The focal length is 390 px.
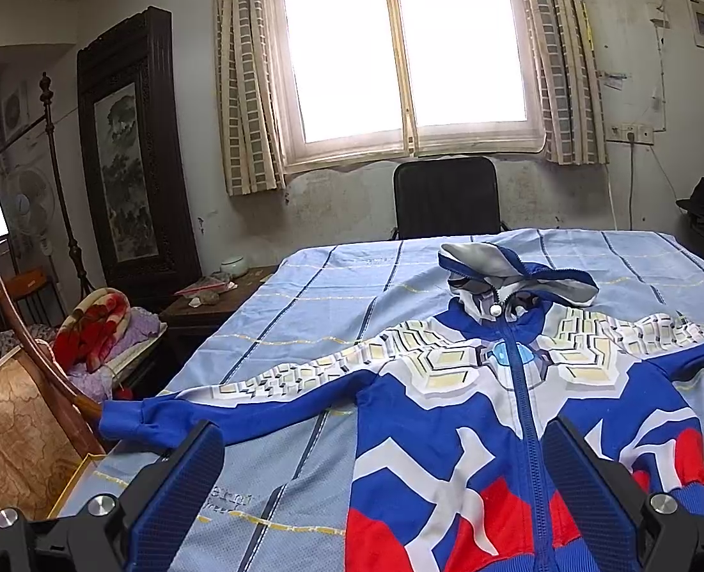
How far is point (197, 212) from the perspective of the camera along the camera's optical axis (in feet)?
6.137

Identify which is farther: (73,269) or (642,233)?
(73,269)

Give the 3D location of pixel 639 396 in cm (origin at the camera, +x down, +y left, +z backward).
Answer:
(10.6, -28.4, -30.4)

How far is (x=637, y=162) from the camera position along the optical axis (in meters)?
1.365

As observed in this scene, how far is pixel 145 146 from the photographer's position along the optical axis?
1600mm

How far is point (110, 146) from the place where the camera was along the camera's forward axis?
5.324 ft

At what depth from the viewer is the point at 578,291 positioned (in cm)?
52.8

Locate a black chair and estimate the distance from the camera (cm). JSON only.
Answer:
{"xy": [445, 199], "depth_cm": 158.8}

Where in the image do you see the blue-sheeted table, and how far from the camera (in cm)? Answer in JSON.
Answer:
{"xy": [269, 554], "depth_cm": 24.9}

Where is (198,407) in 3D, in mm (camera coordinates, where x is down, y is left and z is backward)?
(140, 183, -424)

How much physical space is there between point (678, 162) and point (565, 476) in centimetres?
198.5

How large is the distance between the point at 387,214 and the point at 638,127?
124.0 cm

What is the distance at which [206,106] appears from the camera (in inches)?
65.41

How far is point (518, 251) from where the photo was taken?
782 mm

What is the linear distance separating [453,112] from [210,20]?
4.073 feet

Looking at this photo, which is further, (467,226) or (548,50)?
(467,226)

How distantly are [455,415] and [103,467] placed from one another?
15.62 inches

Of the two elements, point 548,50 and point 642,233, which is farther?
point 548,50

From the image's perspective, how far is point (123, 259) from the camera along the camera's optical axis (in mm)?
1828
